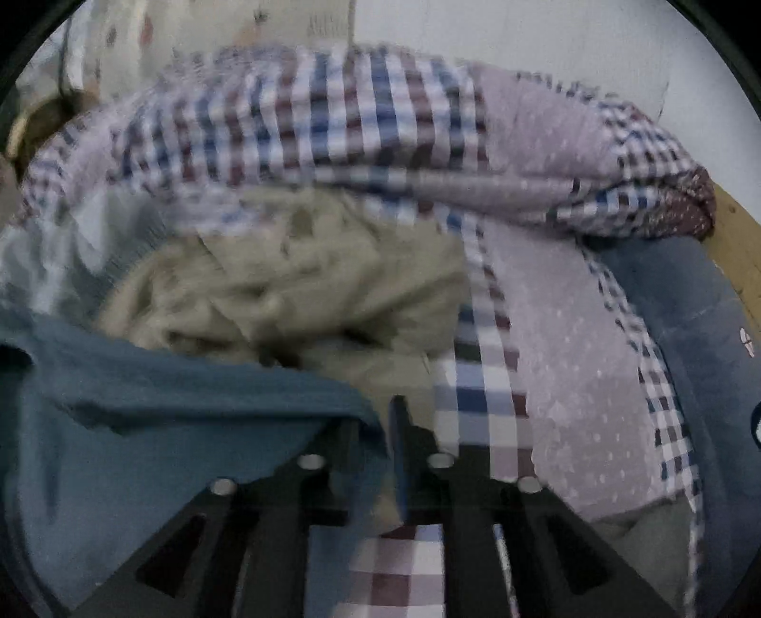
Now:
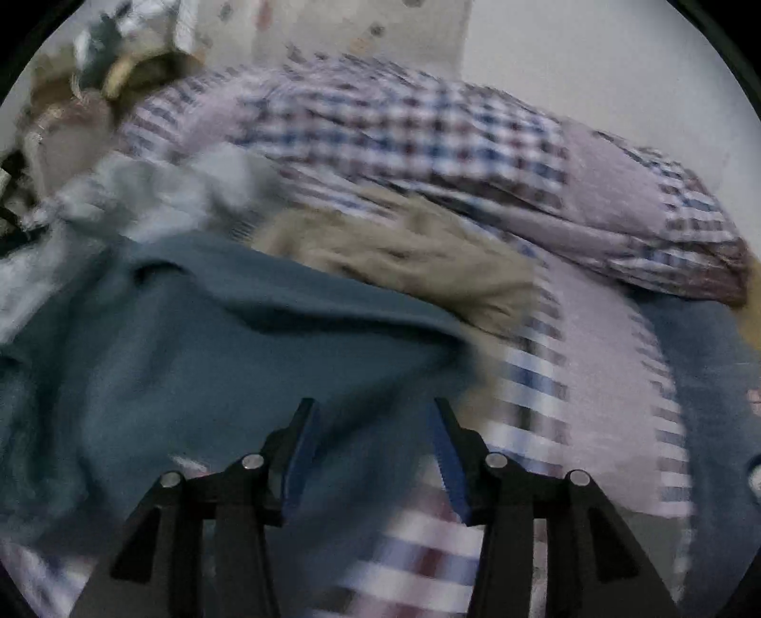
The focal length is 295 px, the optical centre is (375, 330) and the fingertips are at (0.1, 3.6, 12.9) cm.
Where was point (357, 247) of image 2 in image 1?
[202, 295]
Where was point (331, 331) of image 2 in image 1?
[170, 422]
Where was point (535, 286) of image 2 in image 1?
[469, 263]
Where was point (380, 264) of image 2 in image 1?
[225, 315]
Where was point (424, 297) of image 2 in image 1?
[298, 341]
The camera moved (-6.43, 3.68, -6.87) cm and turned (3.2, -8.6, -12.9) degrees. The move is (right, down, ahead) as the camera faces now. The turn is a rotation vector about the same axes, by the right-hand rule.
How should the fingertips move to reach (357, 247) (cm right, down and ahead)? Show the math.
Match in image 1: (202, 295)
Lens distortion: too large to triangulate
Depth ≈ 27.5 cm
Right of the camera ≈ -1.7 cm
Down from the camera ≈ -8.0 cm
From the fingertips = (right, down, depth) - fingertips = (-1.7, -8.0, 27.5) - (0.1, 3.6, 12.9) = (-1.8, -11.6, 14.6) cm
If I closed now, would that point be between the fingertips? no
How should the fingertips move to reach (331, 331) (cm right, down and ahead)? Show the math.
Match in image 1: (170, 422)
Lens distortion: too large to triangulate
Depth ≈ 19.8 cm
Right of the camera = (x - centre x) · depth / focal length = (331 - 375) · 19.8 / 295 = -3.0 cm
Down from the camera = (y - centre y) · depth / focal length = (331 - 330) · 19.8 / 295 = 0.1 cm
From the fingertips = (right, down, depth) - fingertips = (-3.0, 0.1, 19.8) - (0.1, 3.6, 12.9) = (-3.1, -3.5, 6.9) cm
If I closed now, would that point be between the fingertips? no
